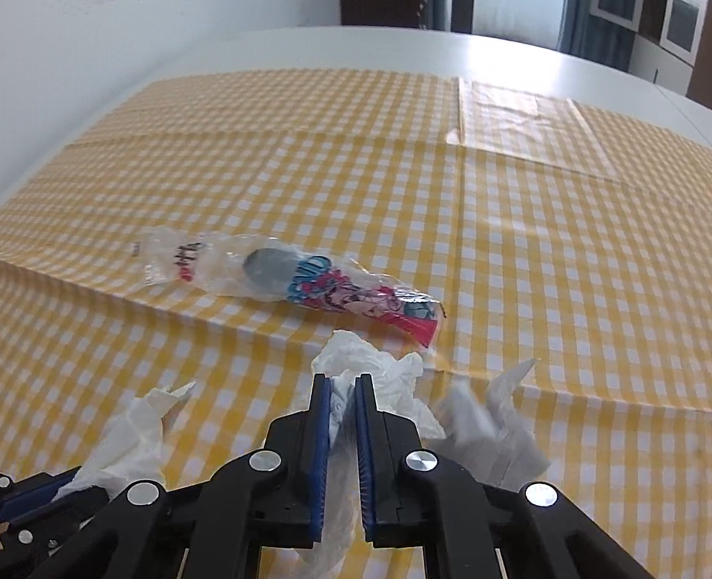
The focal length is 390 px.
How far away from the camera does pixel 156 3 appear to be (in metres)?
0.656

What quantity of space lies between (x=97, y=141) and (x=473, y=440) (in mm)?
628

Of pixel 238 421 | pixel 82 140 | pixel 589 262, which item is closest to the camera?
pixel 238 421

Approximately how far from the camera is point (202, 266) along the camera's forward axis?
257 millimetres

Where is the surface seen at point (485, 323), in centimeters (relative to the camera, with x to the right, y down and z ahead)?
(8.6, 2.3, 25.1)

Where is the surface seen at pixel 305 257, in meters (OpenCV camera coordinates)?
(-0.033, -0.021, 0.257)

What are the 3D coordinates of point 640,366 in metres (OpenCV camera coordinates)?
(0.203, 0.054, 0.221)

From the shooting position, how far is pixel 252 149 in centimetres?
40.8

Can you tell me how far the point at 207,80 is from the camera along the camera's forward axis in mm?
610

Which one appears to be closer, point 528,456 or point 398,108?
point 528,456

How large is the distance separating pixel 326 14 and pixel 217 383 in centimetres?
211.6

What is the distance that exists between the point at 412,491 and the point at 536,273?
9.67 inches

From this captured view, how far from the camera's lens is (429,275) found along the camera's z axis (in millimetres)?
280

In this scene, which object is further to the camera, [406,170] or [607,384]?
[406,170]

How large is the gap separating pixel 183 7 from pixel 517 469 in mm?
1136

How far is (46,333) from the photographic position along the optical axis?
24.7cm

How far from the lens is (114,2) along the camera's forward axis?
0.537m

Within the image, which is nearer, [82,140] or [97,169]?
[97,169]

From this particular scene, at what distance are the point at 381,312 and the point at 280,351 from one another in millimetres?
65

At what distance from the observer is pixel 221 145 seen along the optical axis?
1.389 feet

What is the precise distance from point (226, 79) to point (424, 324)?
0.599 m

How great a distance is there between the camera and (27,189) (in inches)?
16.28

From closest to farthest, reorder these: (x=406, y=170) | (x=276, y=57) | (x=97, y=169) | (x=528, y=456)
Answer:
(x=528, y=456), (x=406, y=170), (x=97, y=169), (x=276, y=57)
